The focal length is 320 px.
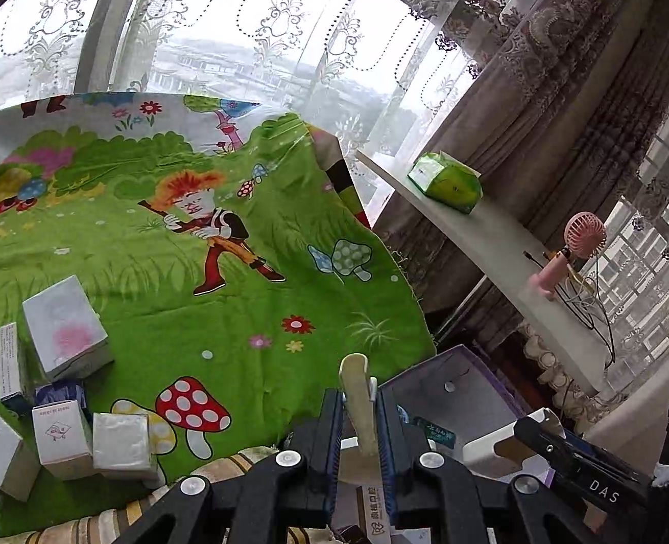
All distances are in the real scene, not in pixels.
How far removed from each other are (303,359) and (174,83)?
59.6 cm

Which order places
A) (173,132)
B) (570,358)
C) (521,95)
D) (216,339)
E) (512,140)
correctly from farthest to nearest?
(512,140), (521,95), (173,132), (570,358), (216,339)

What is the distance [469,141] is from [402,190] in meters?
0.434

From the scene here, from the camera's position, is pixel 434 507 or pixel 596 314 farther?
pixel 596 314

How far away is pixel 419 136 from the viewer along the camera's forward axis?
2.907 feet

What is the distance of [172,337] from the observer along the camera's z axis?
0.265m

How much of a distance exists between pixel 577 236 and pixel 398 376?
0.427m

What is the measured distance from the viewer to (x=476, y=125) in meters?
0.791

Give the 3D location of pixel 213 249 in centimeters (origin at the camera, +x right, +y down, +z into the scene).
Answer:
(-15.4, -3.1, 38.4)

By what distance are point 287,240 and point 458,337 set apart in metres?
1.546

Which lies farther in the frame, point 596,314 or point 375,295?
point 596,314

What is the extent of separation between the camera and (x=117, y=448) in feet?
0.470

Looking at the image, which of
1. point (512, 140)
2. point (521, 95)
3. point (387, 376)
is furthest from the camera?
point (512, 140)

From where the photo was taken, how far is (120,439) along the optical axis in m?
0.149

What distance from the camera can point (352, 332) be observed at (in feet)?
1.161

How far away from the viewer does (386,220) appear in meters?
1.043

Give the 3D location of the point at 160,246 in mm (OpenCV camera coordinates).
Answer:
(-217, -38, 351)

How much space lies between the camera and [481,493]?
0.057m

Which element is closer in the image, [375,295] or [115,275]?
[115,275]

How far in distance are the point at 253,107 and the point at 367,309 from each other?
500mm

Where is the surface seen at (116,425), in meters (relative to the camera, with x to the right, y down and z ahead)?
(-0.149, 0.095, 0.154)

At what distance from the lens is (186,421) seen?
21.1cm

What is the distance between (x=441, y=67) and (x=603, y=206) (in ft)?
2.877
